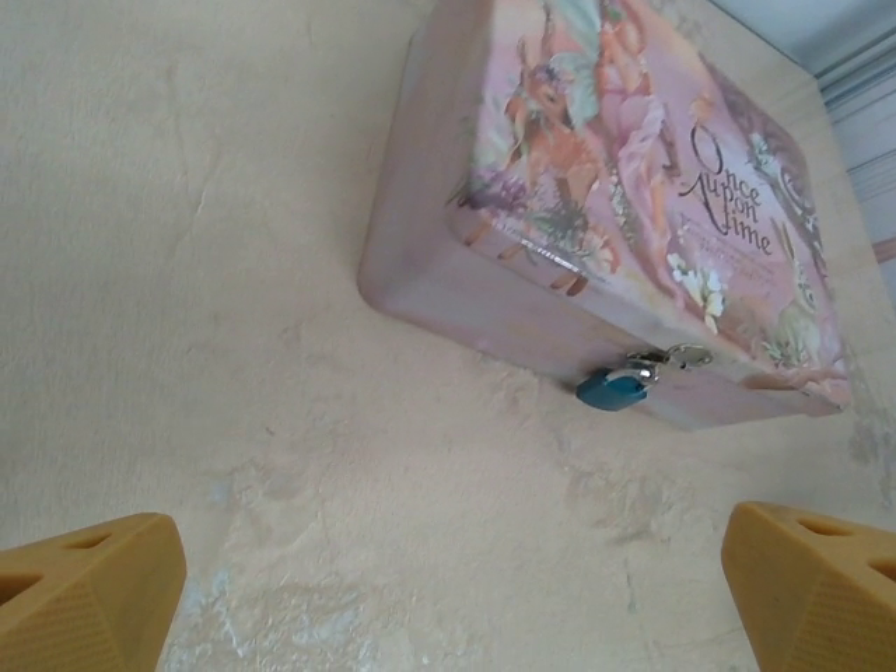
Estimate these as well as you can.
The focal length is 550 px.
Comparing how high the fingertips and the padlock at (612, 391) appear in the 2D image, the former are lower.
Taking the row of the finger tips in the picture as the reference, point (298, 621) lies below it.
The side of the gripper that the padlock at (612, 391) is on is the right.
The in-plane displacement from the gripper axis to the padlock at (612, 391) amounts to 73 mm right and 61 mm down.
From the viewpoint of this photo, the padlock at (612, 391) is 249 mm away.
